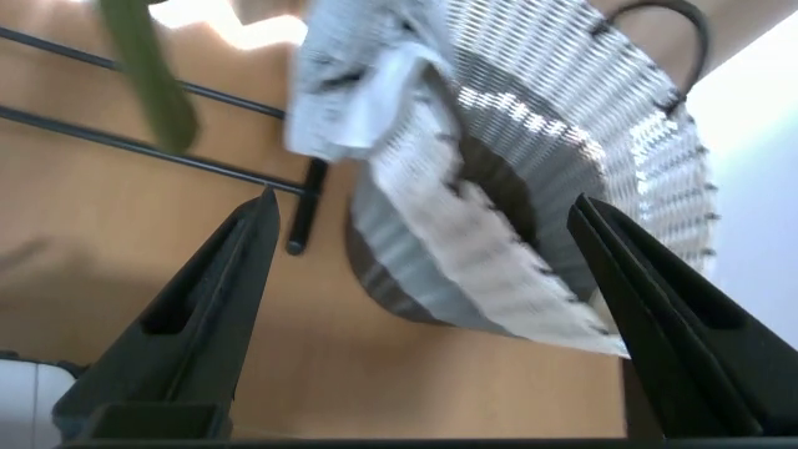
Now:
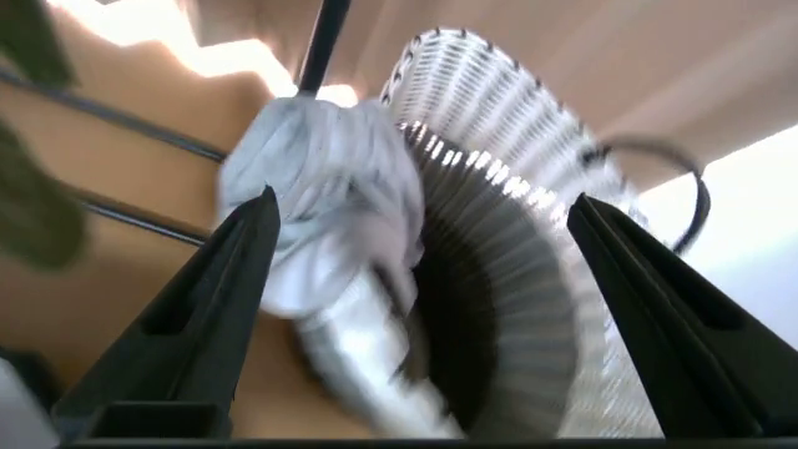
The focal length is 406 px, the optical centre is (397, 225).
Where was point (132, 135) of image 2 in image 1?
[194, 99]
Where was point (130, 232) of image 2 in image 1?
[198, 179]
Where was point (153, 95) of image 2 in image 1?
[208, 66]
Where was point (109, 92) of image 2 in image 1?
[172, 66]
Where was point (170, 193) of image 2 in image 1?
[229, 146]
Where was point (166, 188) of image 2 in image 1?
[225, 142]
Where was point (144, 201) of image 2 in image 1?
[207, 153]
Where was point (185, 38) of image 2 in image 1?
[230, 18]
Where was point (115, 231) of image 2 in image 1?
[186, 178]
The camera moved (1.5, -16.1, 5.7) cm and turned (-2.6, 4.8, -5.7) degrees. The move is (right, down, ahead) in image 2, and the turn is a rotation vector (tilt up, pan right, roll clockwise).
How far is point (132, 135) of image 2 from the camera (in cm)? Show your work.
In image 1: (194, 99)
Lens distortion: small
With the camera's turn undone = (194, 99) rotated by (2.6, -4.8, 5.7) degrees = (161, 49)
Parallax in y = 49 - 135 = -86 px
Pixels from centre = 49 - 225 = -176 px
Depth = (focal length * move down - pixels from centre * move ahead) / parallax = (406 * (-16.1) - (-176) * 5.7) / (-86) = (-6536.6 - (-1003.2)) / (-86) = -5533.4 / (-86) = 64.3 cm
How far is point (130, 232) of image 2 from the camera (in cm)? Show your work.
In image 1: (198, 179)
Lens distortion: small
With the camera's turn undone = (198, 179) rotated by (2.6, -4.8, 5.7) degrees = (159, 135)
Parallax in y = 135 - 232 = -97 px
Pixels from centre = 135 - 225 = -90 px
Depth = (focal length * move down - pixels from centre * move ahead) / parallax = (406 * (-16.1) - (-90) * 5.7) / (-97) = (-6536.6 - (-513)) / (-97) = -6023.6 / (-97) = 62.1 cm
